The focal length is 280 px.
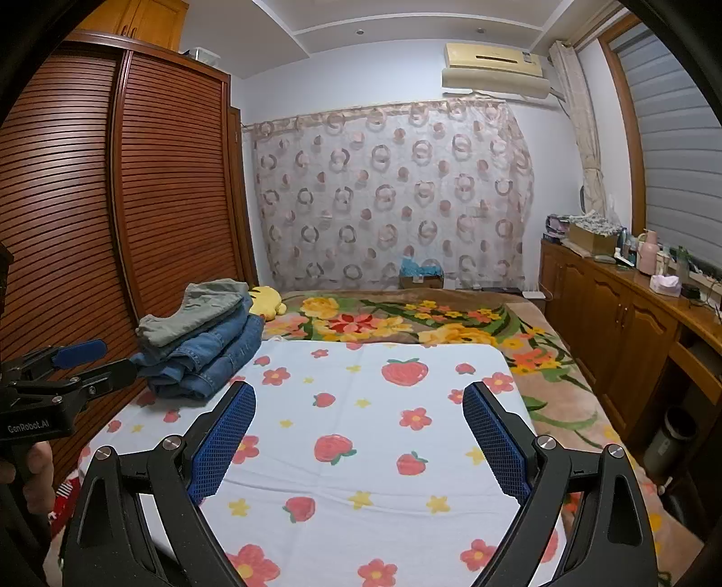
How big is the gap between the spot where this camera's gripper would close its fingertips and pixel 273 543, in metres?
0.22

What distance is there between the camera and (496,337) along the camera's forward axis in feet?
3.37

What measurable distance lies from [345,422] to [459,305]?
3.717 ft

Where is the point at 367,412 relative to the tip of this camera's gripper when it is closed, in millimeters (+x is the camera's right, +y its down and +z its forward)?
(10, 109, 251)

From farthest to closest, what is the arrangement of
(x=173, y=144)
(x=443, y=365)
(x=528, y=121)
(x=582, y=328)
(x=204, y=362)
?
(x=528, y=121) > (x=582, y=328) > (x=173, y=144) > (x=443, y=365) > (x=204, y=362)

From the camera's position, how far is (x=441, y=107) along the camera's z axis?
67.99 inches

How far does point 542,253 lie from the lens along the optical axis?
1.91 m

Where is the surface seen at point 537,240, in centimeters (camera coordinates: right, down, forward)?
(144.7, -56.1, 192.6)

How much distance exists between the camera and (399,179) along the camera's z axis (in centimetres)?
202.5

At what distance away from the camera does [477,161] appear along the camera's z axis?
1830 mm

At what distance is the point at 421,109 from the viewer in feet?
5.80

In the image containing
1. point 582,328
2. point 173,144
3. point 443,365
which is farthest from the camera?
point 582,328

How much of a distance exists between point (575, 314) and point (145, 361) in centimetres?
205.3

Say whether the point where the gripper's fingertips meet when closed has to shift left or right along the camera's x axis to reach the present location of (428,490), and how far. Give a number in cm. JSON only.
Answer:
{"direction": "right", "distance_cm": 7.2}

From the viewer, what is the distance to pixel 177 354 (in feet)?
1.14

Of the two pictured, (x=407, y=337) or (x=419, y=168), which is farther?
(x=419, y=168)

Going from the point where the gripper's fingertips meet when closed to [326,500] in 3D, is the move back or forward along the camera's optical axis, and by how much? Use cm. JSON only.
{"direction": "forward", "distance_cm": 11.8}

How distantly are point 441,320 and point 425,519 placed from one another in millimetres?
1069

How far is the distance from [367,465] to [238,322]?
327 millimetres

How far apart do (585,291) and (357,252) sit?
174.7 cm

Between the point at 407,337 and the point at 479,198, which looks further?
the point at 479,198

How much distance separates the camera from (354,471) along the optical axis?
0.28m

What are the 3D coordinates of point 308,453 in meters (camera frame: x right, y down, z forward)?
(-0.064, 0.178, 0.314)

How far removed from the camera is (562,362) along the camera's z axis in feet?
2.58

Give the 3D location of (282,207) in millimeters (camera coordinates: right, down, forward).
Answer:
(-674, -886, 2301)

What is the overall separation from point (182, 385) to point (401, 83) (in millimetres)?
2440
